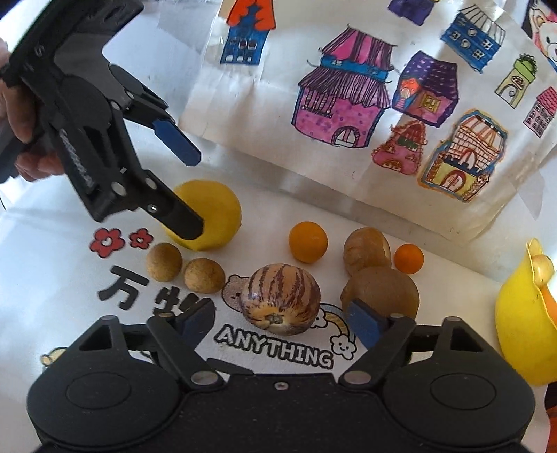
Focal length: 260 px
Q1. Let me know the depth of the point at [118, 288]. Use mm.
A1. Its depth is about 163 mm.

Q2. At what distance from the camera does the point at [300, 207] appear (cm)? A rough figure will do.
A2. About 28 cm.

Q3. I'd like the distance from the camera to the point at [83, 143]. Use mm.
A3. About 86 mm.

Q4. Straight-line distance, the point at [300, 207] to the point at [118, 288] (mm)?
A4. I'd say 194 mm.

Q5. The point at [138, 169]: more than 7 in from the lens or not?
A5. No.

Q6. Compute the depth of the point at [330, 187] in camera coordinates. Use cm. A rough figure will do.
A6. Estimated at 26 cm.

